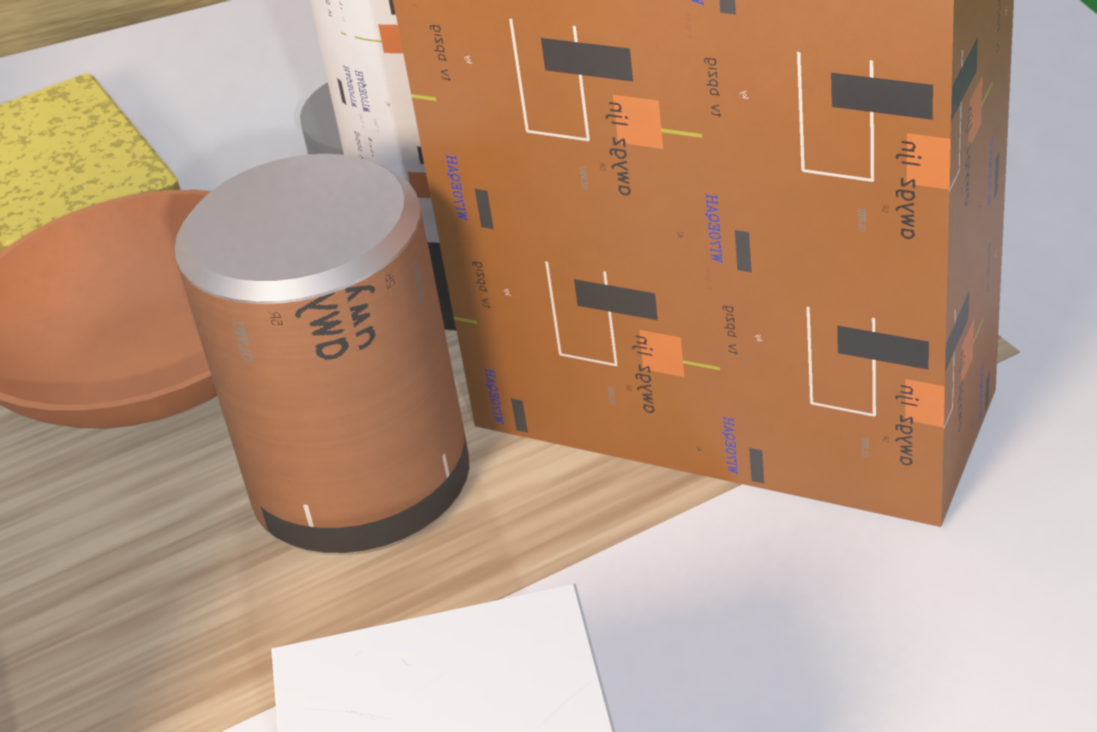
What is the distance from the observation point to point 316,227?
0.532 metres

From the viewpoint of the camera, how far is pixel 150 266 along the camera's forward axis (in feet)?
2.313

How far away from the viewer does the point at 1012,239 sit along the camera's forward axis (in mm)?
671

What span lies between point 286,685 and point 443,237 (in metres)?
0.191

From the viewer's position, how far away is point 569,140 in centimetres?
52.5

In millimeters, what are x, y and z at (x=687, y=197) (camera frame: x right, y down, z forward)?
(40, -48, 520)

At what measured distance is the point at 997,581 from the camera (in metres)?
0.541

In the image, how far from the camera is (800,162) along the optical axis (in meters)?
0.496

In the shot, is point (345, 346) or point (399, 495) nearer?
point (345, 346)

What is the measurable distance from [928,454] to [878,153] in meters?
0.106

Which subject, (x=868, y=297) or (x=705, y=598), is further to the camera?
(x=705, y=598)

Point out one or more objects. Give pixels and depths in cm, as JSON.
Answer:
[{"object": "can", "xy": [327, 351], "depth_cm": 52.6}]

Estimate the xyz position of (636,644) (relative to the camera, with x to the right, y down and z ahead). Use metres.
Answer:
(0.026, 0.083, 0.539)

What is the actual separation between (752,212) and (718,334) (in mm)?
49

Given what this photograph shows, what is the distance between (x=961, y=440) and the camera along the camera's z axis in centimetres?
56.3

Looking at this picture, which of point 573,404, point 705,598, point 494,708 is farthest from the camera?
point 573,404

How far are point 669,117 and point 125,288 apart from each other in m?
0.281

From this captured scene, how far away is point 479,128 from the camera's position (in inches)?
21.14
